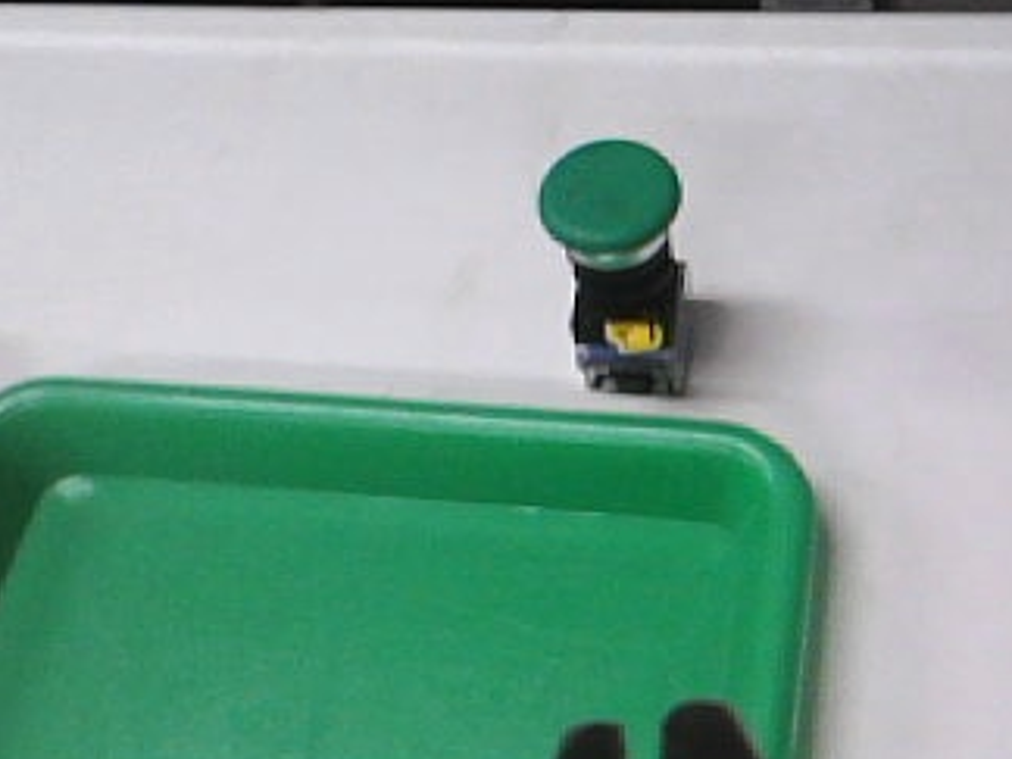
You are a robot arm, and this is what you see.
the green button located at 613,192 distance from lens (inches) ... 15.9
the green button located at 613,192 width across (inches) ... 1.4
